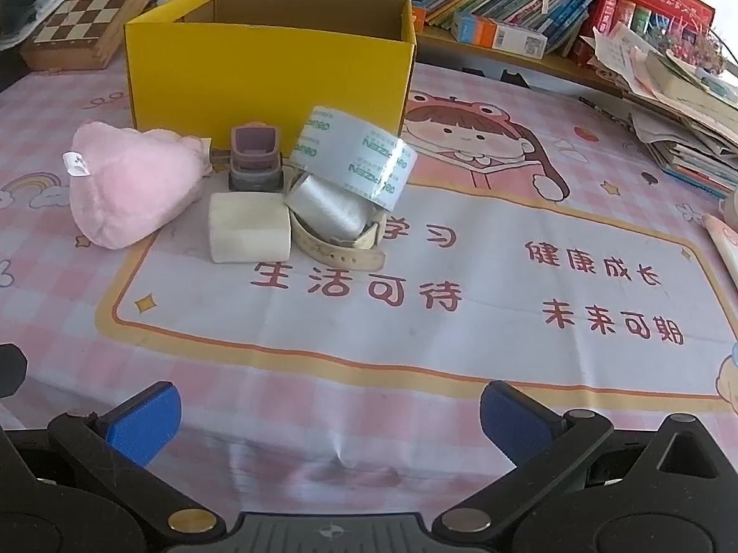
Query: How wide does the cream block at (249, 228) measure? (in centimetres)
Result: 5.2 centimetres.
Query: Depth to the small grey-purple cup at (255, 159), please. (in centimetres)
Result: 33.2 centimetres.
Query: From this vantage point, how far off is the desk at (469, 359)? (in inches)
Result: 10.4 inches.
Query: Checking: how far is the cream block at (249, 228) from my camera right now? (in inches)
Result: 11.3 inches.
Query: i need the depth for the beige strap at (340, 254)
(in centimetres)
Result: 29.8 centimetres.
